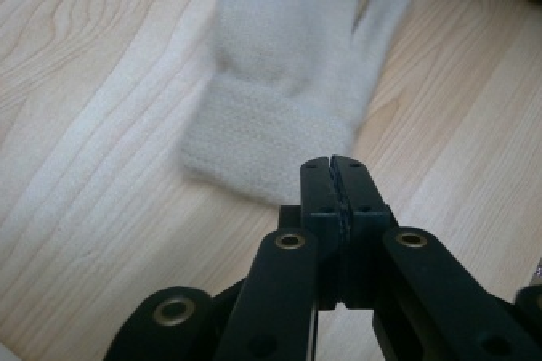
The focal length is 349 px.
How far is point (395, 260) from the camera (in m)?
0.070
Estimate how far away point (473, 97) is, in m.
0.216
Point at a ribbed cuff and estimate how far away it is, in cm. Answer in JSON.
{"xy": [276, 136], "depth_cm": 16.4}
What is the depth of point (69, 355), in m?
0.140
